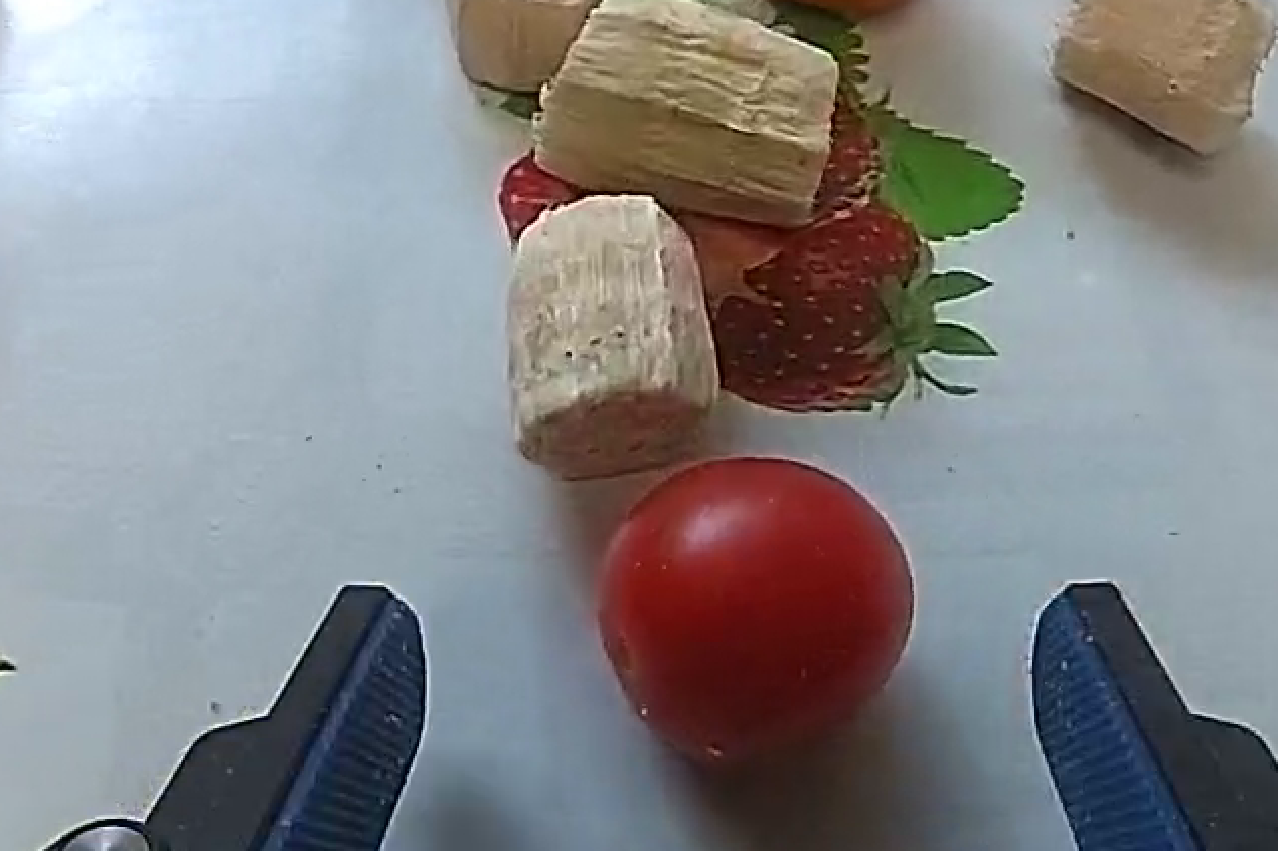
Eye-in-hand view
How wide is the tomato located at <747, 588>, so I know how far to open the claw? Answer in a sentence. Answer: For the tomato located at <747, 588>, the width is 3.2 cm.
